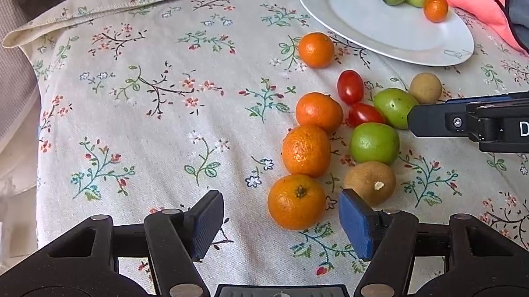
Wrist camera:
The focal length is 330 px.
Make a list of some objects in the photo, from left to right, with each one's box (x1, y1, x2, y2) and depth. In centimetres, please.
- red cherry tomato: [337, 70, 364, 105]; 23.8 cm
- red cherry tomato: [348, 103, 386, 128]; 22.3 cm

